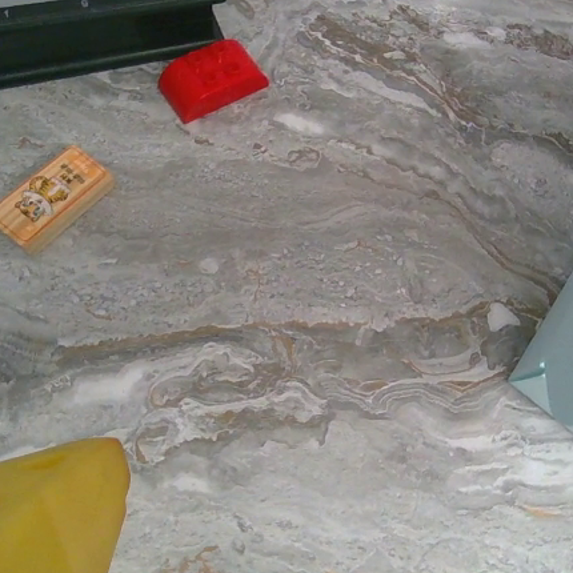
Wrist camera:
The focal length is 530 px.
Suppose the small printed wooden tile at <48, 196> gets bumped rightward in the photo. Does that move it toward the centre?

Yes

If the robot turns its camera a little to the right, does the small printed wooden tile at <48, 196> move toward the middle of the view?

No

In top-left-origin pixel coordinates, would checking whether the y of the small printed wooden tile at <48, 196> exceeds the y of the red block at <213, 80> return true?

Yes

